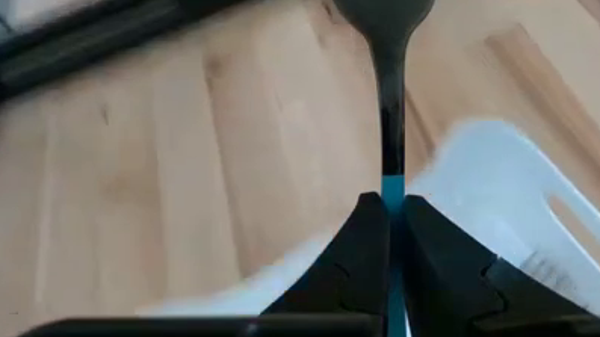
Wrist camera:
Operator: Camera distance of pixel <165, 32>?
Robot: 430 millimeters
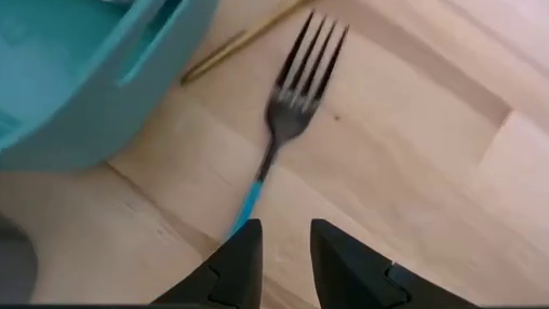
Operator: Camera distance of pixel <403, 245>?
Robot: 160 millimeters
